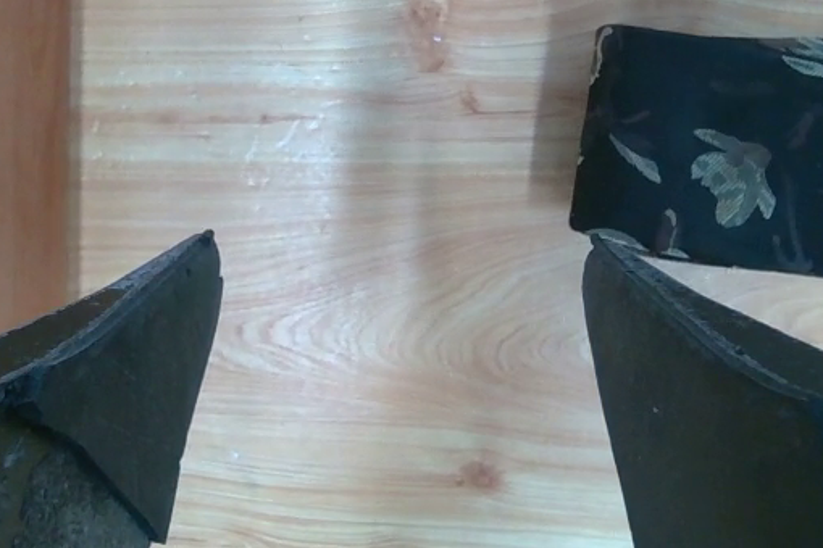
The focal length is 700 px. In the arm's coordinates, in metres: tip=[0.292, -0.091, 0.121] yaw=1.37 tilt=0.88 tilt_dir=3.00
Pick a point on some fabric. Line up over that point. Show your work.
Fabric: pixel (768, 147)
Going straight down, the gripper lands at: (420, 212)
Error right in the picture ≈ 0.100 m
Error up in the picture ≈ 0.024 m
Picture right, in the arm's axes = (cos(yaw), sin(yaw)) = (cos(1.37), sin(1.37)) = (0.199, 0.980)
Picture up, in the arm's axes = (-sin(yaw), cos(yaw)) = (-0.980, 0.199)
Move = error right * picture right + error up * picture up = 0.100 * (0.199, 0.980) + 0.024 * (-0.980, 0.199) = (-0.004, 0.103) m
Target = tip + move = (0.292, -0.091) + (-0.004, 0.103) = (0.288, 0.012) m
Distance to move = sqrt((-0.004)^2 + 0.103^2) = 0.103 m
Lined up before the move (within 0.02 m)? 0.103 >= 0.02, so no
